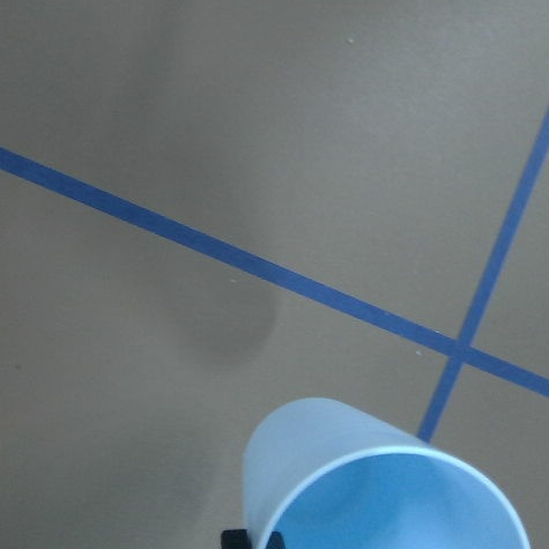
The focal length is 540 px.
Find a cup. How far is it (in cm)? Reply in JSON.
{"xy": [345, 459], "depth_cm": 14.5}
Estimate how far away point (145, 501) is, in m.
0.29
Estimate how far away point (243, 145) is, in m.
0.28
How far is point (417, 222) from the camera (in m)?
0.30
